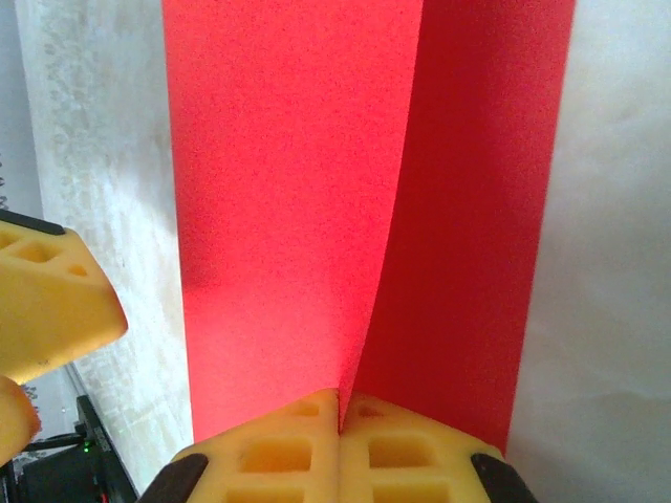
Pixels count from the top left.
Of the two, the point at column 285, row 93 and the point at column 80, row 415, the one nearest the camera is the point at column 285, row 93.
Ranking the red paper located at column 283, row 189 and the point at column 566, row 471 by depth, the farther comes out as the red paper located at column 283, row 189.
A straight line from the red paper located at column 283, row 189 to the point at column 285, row 93 would be 27 millimeters long.
distance from the point at column 566, row 211 to the point at column 458, row 359 is roughly 34 millimeters
Looking through the camera, the point at column 458, row 359 is about 81 millimeters away.
Between the point at column 63, row 130 and the point at column 528, row 220, the one that lies farther from the camera is the point at column 63, row 130.
Going straight from the point at column 566, row 471 to the point at column 80, row 415 covers 543 millimeters.
